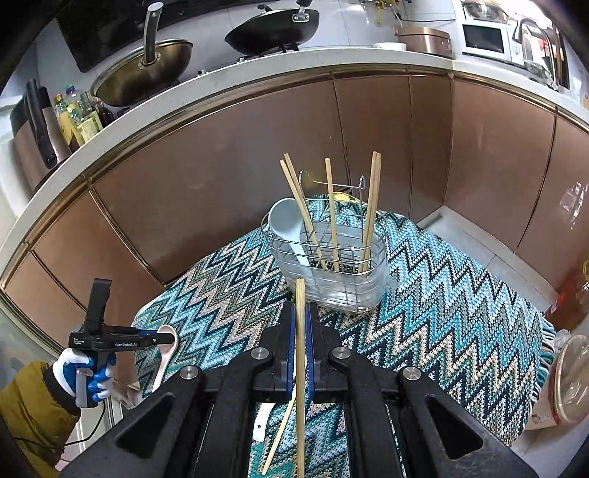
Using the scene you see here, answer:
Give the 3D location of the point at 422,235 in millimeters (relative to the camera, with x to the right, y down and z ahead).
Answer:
(223, -27, 369)

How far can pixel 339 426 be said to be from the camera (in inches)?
7.80

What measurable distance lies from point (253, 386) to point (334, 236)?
0.745 ft

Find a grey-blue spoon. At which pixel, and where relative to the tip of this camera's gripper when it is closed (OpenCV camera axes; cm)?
(285, 224), offset (-1.9, -7.0, 16.0)

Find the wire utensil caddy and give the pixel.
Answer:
(331,265)

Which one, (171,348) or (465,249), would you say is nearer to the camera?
(171,348)

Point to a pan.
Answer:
(271, 25)

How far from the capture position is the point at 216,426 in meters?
0.04

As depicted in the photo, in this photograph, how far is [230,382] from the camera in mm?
61

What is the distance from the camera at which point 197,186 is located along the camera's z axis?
0.42 meters

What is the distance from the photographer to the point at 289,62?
338 mm

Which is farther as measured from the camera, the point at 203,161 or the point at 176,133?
the point at 203,161

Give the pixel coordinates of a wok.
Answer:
(143,74)

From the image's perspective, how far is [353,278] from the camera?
0.25 m

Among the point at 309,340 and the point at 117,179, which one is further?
the point at 117,179

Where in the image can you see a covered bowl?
(570, 374)

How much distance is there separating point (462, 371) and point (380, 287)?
163 mm

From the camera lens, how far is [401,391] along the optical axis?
5.8 cm

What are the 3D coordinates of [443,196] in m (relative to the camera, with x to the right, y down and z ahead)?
(0.708, -0.264, 0.934)

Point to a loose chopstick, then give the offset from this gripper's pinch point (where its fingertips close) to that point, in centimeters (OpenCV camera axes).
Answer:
(278, 436), offset (-2.6, 17.9, 6.8)

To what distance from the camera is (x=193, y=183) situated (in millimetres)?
408

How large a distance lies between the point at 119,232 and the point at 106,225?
1.45 inches

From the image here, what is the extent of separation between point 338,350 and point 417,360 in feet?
0.73
